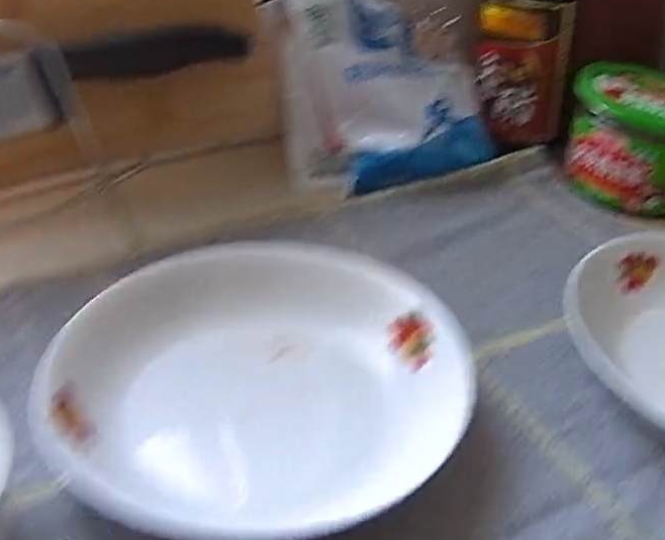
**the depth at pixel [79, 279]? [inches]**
16.5 inches

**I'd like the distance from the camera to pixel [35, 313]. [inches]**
15.4 inches

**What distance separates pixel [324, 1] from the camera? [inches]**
19.7 inches

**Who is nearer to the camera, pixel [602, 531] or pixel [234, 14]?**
pixel [602, 531]

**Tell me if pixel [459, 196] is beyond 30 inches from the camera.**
no

